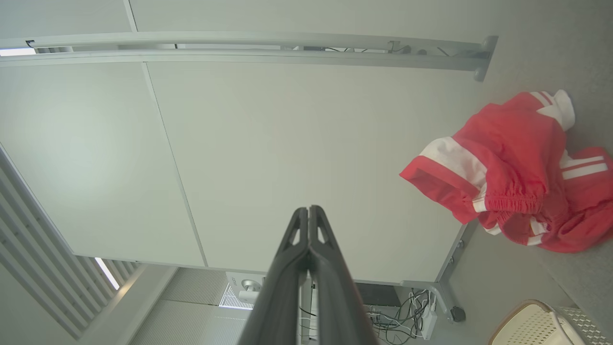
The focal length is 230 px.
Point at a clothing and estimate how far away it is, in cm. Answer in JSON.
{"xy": [499, 173], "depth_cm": 23.5}
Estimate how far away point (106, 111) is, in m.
0.769
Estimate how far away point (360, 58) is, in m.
0.653
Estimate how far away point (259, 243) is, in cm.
106.6
